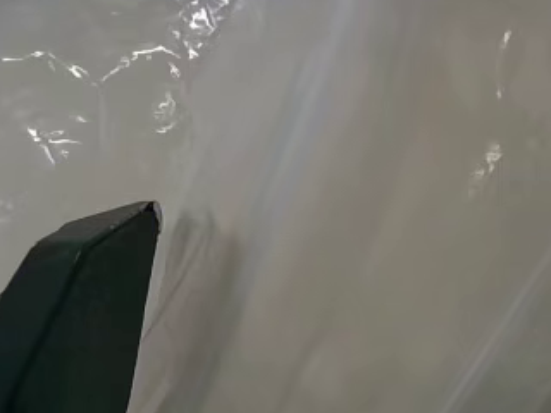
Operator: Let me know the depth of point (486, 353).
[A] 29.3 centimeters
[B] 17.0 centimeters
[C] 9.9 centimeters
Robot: C
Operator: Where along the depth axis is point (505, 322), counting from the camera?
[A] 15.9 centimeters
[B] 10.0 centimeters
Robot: B
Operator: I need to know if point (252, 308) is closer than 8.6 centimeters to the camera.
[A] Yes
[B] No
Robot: B
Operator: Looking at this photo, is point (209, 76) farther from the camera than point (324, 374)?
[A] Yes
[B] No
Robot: A
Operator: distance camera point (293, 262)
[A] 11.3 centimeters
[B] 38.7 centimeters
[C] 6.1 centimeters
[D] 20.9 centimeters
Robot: A
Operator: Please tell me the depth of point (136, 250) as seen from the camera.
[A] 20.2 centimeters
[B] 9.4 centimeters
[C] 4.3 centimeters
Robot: B
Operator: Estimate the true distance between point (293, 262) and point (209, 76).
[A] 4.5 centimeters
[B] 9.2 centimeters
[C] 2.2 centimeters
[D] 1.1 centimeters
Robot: A
